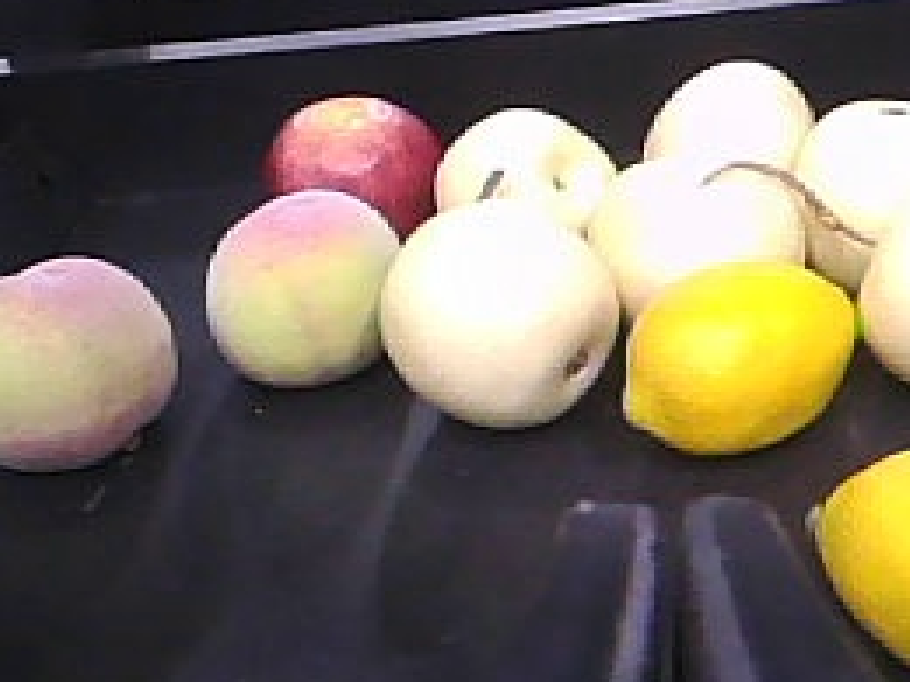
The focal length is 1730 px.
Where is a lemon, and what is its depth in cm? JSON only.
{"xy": [740, 351], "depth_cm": 58.8}
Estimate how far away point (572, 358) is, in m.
0.62
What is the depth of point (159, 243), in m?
0.82
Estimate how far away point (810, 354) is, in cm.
59.8
